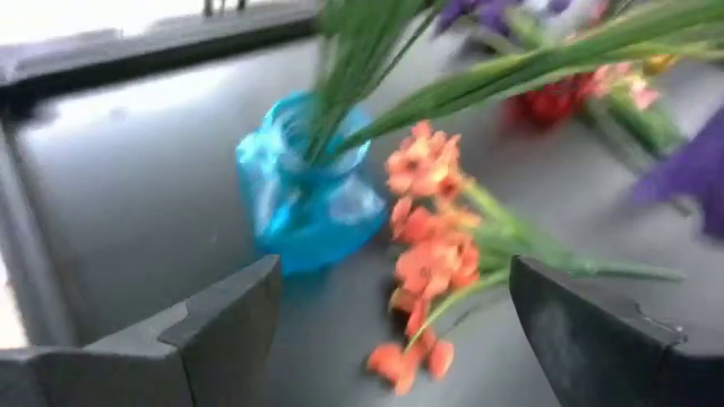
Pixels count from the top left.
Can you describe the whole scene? A translucent blue vase holding green stems stands on a dark surface, with a spray of orange flowers lying beside it. More flowers in red and purple are in the blurry background and at the right edge. Two dark gripper fingers show at the bottom of the view.
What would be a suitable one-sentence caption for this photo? A gripper reaches over a dark tabletop scattered with colorful flowers and a container of green stems.
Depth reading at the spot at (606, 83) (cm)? 39.9
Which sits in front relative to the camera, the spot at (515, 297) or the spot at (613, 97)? spot at (515, 297)
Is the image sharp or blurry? The image is rather blurry, with soft edges and little fine detail.
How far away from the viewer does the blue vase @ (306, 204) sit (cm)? 18.2
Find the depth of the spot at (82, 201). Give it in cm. 24.6
